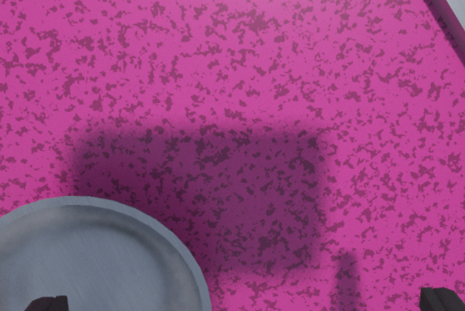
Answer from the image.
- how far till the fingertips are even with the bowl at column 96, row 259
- 2.9 inches
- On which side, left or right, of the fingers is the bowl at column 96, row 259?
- left
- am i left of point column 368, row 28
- yes
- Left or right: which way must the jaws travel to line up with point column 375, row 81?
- right
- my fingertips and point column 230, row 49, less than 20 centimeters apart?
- yes
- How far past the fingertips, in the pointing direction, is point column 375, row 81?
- 3.1 inches
